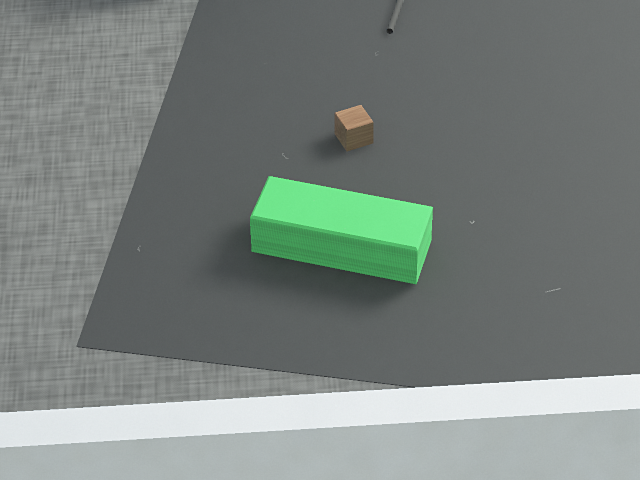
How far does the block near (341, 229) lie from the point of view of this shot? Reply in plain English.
About 109 centimetres.

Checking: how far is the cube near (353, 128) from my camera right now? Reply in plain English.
118 centimetres from the camera.

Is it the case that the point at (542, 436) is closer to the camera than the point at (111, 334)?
Yes

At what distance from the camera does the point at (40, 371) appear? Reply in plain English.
About 106 centimetres.

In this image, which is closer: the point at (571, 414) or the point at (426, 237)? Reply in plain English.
The point at (571, 414), I think.

